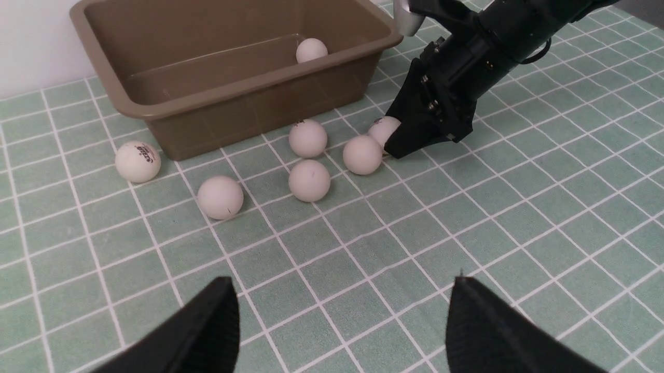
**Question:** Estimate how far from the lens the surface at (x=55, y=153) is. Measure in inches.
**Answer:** About 18.7 in.

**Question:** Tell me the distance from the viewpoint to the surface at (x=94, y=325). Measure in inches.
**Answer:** It's 14.0 in away.

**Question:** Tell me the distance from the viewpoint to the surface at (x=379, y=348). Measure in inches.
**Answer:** The surface at (x=379, y=348) sits about 14.2 in away.

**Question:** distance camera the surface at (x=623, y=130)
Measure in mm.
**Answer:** About 578 mm from the camera.

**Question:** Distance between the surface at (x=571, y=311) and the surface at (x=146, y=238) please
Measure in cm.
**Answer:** My estimate is 37.1 cm.

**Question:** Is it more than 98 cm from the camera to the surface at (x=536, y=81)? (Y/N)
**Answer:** N

